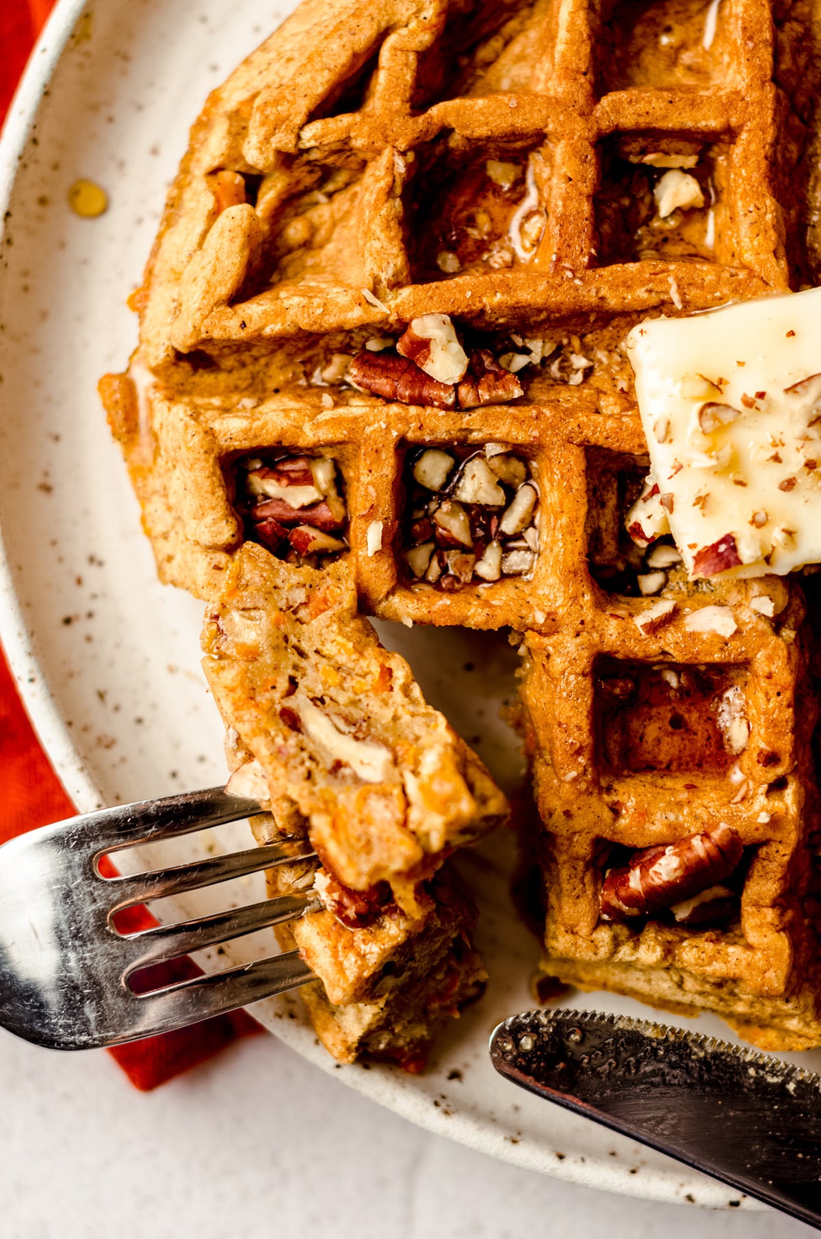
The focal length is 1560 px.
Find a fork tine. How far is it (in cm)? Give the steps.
Position in the image: (204, 872)
Edge pixels: (112, 895), (310, 848)
Span in pixels = √((310 - 112)² + (895 - 848)²) = 204 px
True span ≈ 2.4 cm
Distance = focal length · true span / span in pixels = 1560 · 2.4 / 204 = 18.4 cm
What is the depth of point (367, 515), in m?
0.175
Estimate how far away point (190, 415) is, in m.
0.180
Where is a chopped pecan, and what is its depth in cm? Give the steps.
Position in the image: (670, 874)
Edge pixels: (602, 906), (741, 840)
Span in pixels = √((741 - 602)² + (906 - 840)²) = 154 px
True span ≈ 1.7 cm
Distance = focal length · true span / span in pixels = 1560 · 1.7 / 154 = 17.2 cm
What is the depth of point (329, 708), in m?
0.170
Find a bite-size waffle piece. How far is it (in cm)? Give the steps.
Position in the image: (351, 803)
Edge pixels: (265, 550), (422, 1063)
Span in pixels = √((422 - 265)² + (1063 - 550)²) = 536 px
True span ≈ 5.9 cm
Distance = focal length · true span / span in pixels = 1560 · 5.9 / 536 = 17.2 cm
